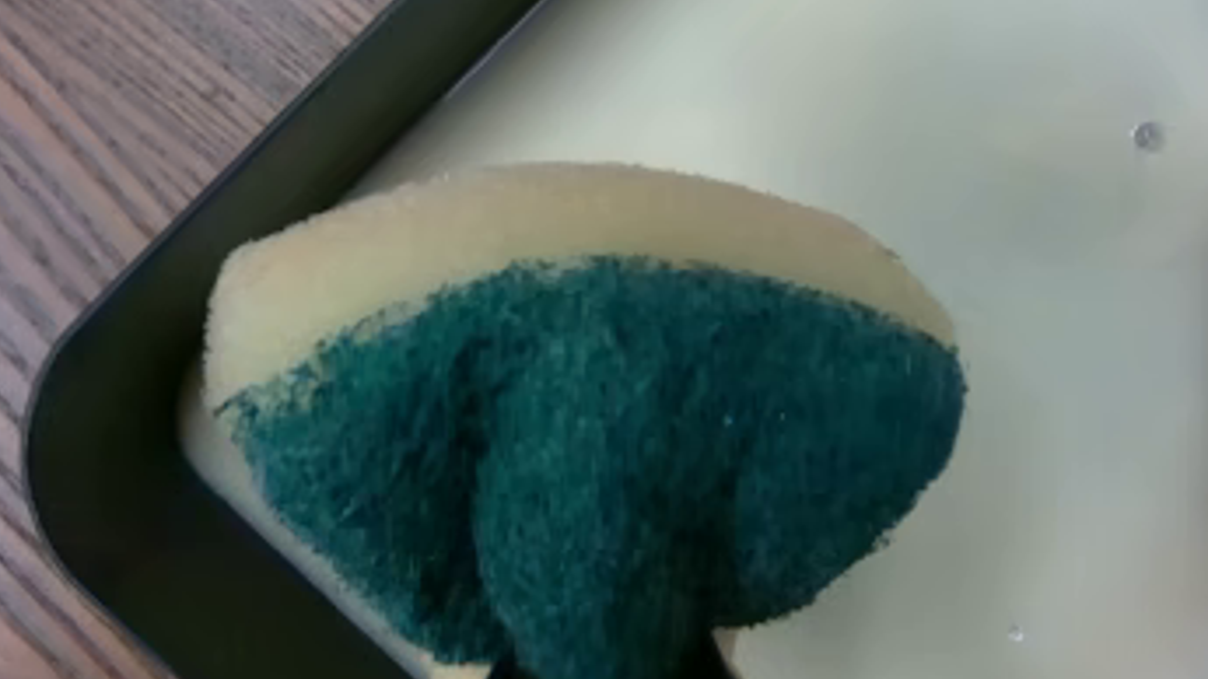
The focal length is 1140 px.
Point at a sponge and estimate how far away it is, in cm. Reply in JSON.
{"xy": [589, 383], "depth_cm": 7.9}
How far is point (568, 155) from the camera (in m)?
0.19
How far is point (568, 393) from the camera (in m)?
0.08
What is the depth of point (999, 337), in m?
0.19
